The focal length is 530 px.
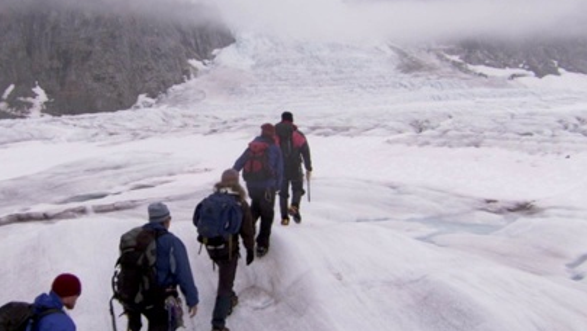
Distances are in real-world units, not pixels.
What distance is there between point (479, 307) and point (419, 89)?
6335 cm

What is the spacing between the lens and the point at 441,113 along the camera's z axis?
42381 millimetres

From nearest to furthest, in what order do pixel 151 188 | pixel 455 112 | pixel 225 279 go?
pixel 225 279, pixel 151 188, pixel 455 112

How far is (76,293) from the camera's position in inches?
172

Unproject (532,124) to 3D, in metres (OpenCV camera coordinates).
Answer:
(14.70, -2.53, 33.43)

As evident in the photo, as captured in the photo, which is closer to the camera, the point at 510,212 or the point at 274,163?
the point at 274,163

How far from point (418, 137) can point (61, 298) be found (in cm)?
2648

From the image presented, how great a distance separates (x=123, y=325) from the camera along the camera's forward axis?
696cm

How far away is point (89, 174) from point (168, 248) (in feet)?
51.5

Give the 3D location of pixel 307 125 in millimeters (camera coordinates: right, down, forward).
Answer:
(1035, -2970, 39547)

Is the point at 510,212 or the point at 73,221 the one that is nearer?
the point at 73,221

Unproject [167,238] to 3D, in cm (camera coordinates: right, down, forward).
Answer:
(-130, 75, 532)

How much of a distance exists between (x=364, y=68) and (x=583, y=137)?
165 ft

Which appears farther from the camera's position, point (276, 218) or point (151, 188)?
point (151, 188)

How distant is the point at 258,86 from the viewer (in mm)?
73520

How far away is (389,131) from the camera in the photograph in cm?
3386

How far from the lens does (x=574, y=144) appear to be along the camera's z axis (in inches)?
995

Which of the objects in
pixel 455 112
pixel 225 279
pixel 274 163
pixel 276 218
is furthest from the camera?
pixel 455 112

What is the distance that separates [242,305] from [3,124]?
1619 inches

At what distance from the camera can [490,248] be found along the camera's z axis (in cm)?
1039

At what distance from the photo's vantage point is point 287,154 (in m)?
9.75

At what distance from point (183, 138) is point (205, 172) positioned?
52.6 feet

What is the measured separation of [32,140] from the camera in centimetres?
3330
